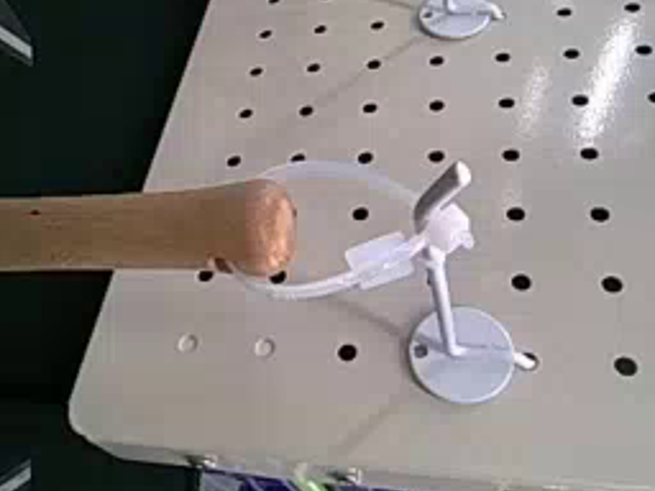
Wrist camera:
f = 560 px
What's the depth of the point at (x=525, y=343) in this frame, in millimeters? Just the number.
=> 182
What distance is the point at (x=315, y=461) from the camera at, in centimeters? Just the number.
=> 17.0
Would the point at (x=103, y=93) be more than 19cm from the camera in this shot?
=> Yes
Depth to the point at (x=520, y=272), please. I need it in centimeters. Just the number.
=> 19.6
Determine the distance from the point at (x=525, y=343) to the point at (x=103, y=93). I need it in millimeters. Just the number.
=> 261
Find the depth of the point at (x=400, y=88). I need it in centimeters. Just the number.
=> 25.4
